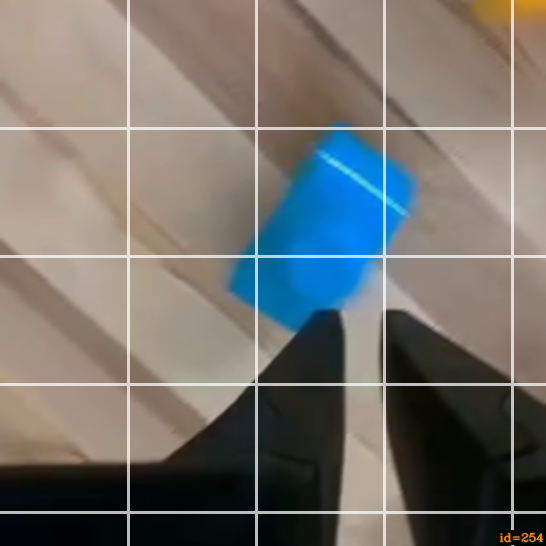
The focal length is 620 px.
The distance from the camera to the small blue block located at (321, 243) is 178 mm.
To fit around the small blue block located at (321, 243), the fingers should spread 34 mm.
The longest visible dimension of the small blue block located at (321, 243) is 60 mm.
